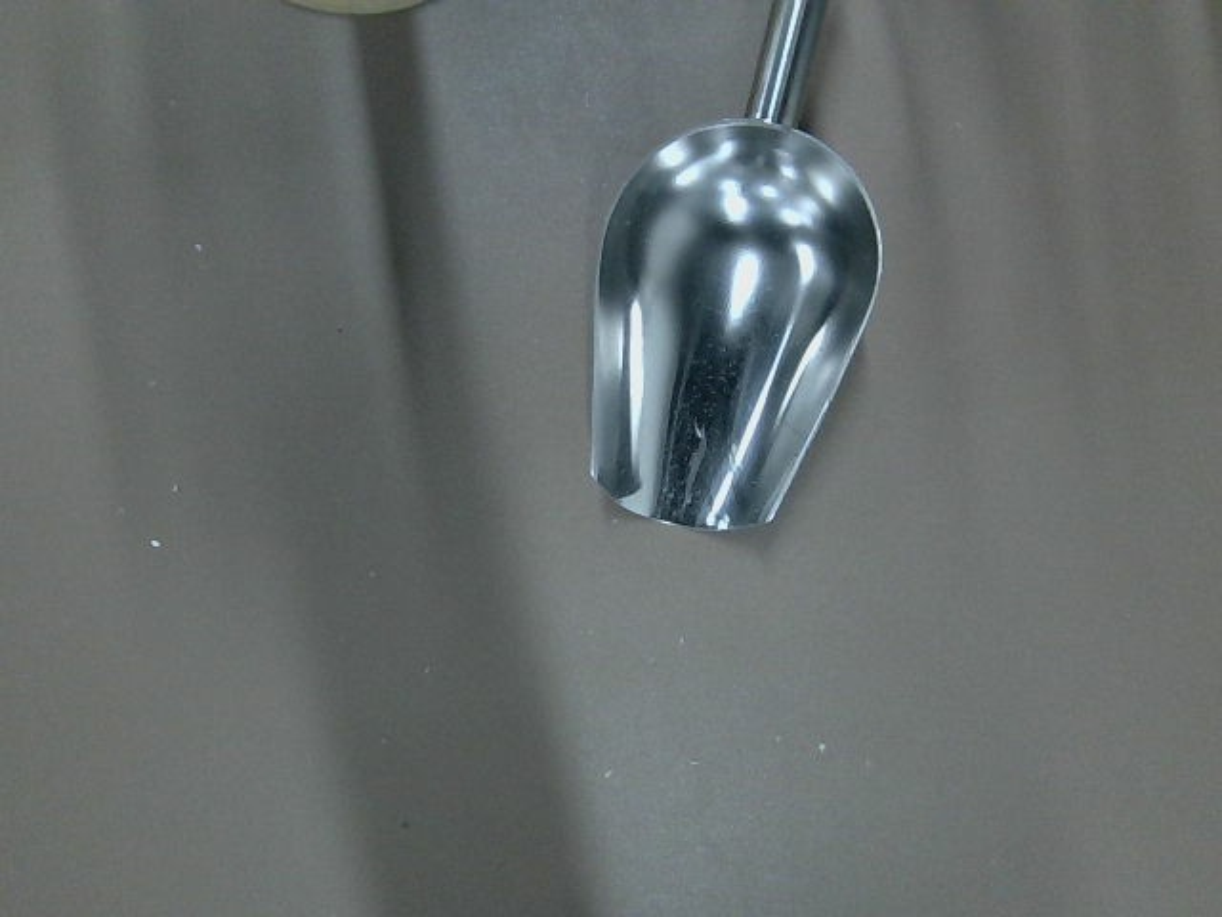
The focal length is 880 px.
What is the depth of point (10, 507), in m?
0.35
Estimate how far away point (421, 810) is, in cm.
35.1
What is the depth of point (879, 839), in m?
0.35
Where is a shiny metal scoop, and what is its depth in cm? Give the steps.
Pixel: (739, 266)
Endpoints: (610, 223), (871, 298)
Span in the image = √((871 - 610)² + (298 - 223)²) = 272 px
Physical span ≈ 9.7 cm
Depth = focal length × physical span / span in the image = 880 × 9.7 / 272 = 31.4 cm
